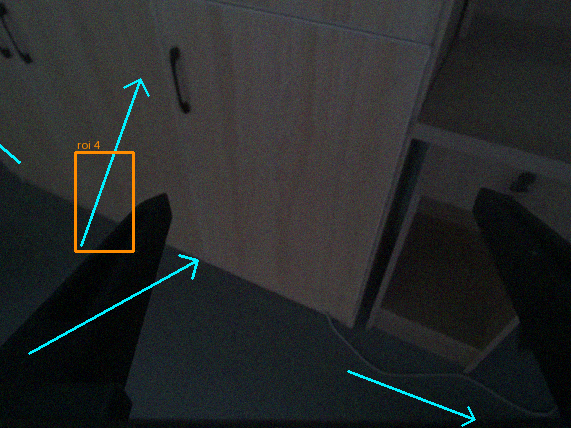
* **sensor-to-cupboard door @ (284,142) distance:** 69.4 centimeters.
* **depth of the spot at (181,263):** 118.2 centimeters.
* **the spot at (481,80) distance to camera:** 65.0 centimeters.
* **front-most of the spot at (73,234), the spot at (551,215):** The spot at (551,215).
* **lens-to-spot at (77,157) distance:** 103.5 centimeters.
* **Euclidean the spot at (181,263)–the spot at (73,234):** 35.8 centimeters.
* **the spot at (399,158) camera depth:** 62.9 centimeters.
